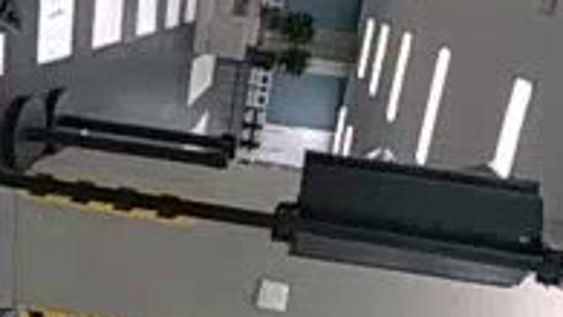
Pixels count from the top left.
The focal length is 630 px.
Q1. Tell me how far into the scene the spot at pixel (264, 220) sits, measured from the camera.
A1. It's roughly 182.1 centimetres from the lens.

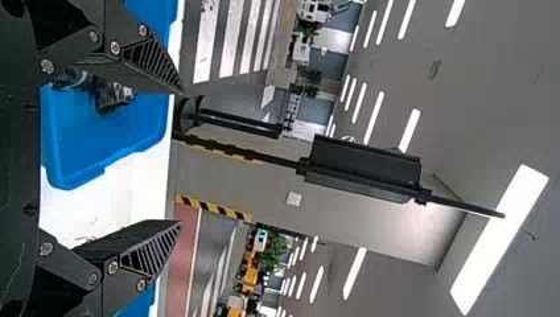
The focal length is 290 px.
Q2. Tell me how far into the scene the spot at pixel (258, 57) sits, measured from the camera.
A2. It's roughly 510.7 centimetres from the lens.

